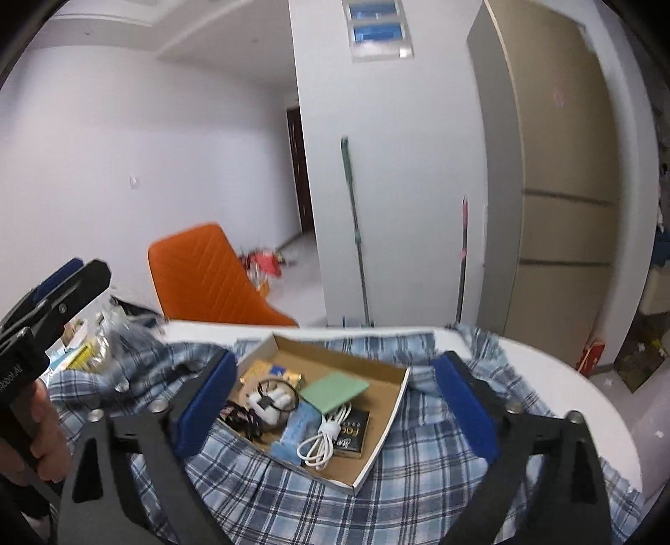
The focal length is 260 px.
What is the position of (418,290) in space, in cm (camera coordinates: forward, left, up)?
(143.3, -48.4, -6.2)

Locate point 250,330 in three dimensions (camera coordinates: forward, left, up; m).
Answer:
(0.531, 0.181, -0.110)

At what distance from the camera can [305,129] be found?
122.4 centimetres

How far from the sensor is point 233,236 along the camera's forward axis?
264.3 cm

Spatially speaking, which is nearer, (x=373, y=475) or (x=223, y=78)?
(x=373, y=475)

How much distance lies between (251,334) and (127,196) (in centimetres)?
169.7

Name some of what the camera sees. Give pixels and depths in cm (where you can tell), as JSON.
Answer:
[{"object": "white table", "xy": [557, 369]}, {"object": "laden cardboard box", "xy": [387, 413]}, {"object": "plaid shirt", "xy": [419, 482], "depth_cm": 20.6}]

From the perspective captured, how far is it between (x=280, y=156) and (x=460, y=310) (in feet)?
11.53

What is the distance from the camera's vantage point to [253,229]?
3.04 meters

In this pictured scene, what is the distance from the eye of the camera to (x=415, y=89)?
98.3 centimetres

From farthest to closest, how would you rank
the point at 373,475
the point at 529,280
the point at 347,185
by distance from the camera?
1. the point at 347,185
2. the point at 529,280
3. the point at 373,475

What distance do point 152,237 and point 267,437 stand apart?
1.95 m

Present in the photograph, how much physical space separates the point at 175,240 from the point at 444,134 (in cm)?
130.7

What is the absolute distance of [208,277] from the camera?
3.091 ft

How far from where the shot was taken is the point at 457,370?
0.09 metres

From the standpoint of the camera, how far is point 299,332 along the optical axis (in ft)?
1.69

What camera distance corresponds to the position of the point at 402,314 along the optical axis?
1.52 m

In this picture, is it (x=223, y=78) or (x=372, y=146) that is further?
(x=223, y=78)
